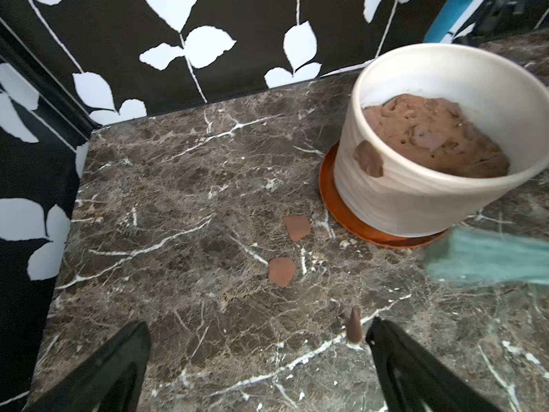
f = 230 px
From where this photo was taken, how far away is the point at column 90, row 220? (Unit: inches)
Close to 16.7 inches.
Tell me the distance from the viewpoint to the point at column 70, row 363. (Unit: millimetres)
Close to 323 millimetres.
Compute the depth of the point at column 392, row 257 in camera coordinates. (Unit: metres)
0.367 metres from the camera.
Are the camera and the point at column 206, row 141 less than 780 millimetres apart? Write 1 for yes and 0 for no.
1
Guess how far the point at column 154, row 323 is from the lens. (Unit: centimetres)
About 34.2 centimetres.
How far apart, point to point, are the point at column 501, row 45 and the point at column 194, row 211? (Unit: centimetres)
The distance is about 77.2 centimetres.
